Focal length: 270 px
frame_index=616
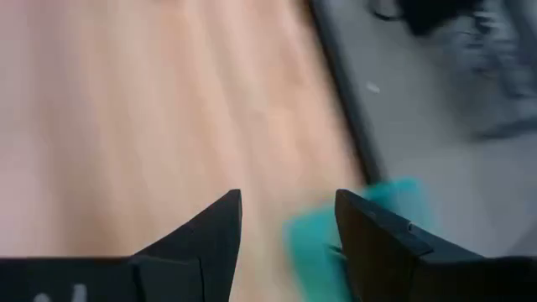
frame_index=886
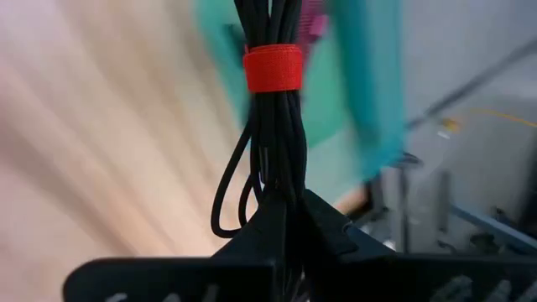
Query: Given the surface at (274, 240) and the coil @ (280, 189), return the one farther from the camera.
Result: The coil @ (280, 189)
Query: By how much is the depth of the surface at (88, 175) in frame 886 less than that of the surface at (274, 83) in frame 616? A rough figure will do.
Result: 88 millimeters
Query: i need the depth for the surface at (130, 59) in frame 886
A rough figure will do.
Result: Approx. 191 millimeters
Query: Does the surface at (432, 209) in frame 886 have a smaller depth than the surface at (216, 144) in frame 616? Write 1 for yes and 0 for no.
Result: 0
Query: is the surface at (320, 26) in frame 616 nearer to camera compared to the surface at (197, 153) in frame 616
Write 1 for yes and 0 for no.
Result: 0
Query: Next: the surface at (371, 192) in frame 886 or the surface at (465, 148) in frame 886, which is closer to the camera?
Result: The surface at (371, 192) in frame 886
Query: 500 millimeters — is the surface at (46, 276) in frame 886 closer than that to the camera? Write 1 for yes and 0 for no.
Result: 1
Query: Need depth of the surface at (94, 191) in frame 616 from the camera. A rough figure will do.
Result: Approx. 194 millimeters
